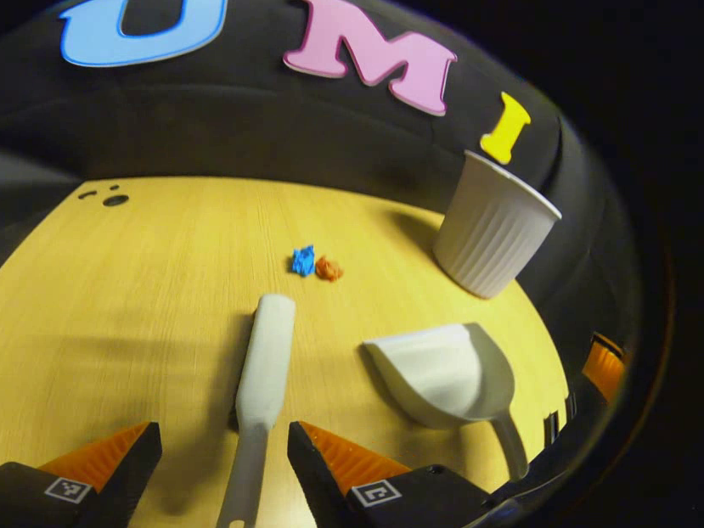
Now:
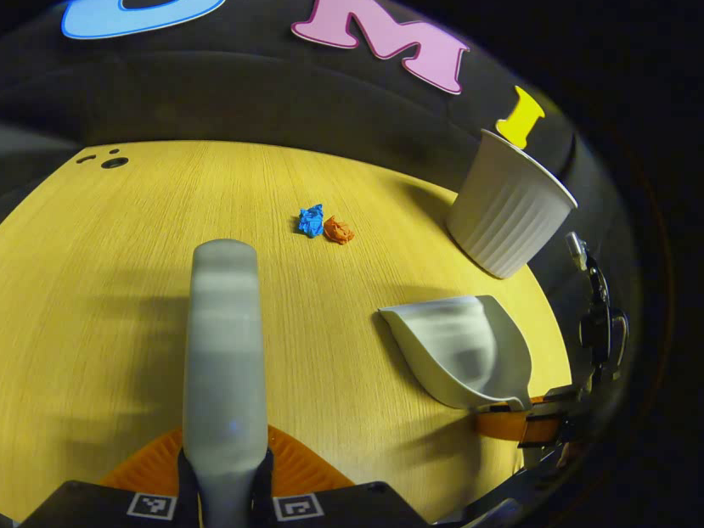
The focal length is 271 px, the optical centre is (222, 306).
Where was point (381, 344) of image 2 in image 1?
[367, 375]
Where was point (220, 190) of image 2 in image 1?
[217, 231]
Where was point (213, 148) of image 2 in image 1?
[209, 185]
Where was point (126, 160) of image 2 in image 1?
[126, 197]
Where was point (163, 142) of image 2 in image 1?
[161, 178]
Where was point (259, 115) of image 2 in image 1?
[252, 151]
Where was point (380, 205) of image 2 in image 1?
[368, 237]
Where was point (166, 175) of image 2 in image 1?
[166, 214]
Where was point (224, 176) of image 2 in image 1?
[221, 215]
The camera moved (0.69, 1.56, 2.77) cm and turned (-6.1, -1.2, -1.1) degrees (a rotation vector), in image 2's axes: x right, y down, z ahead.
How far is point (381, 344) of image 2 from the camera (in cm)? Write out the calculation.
Same point in image 1: (367, 375)
Lens distortion: too large to triangulate
Depth by eye ≈ 22.8 cm
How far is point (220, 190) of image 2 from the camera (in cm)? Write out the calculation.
Same point in image 1: (217, 231)
Lens distortion: too large to triangulate
Depth by eye ≈ 35.7 cm
